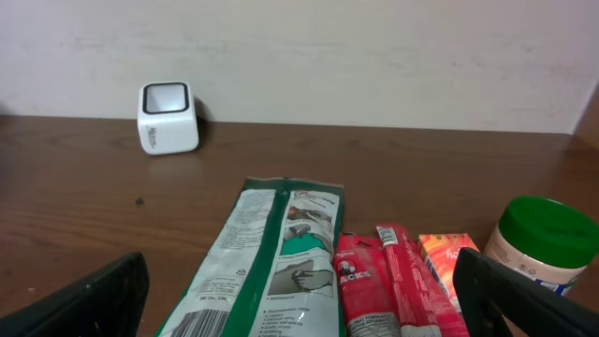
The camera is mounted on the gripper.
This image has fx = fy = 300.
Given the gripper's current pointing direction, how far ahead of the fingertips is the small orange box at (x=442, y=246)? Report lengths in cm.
about 16.9 centimetres
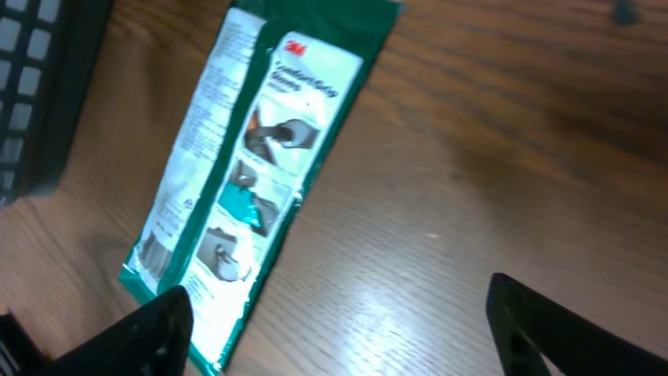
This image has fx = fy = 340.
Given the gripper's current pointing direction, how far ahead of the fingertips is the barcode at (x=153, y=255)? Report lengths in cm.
about 16.3 centimetres
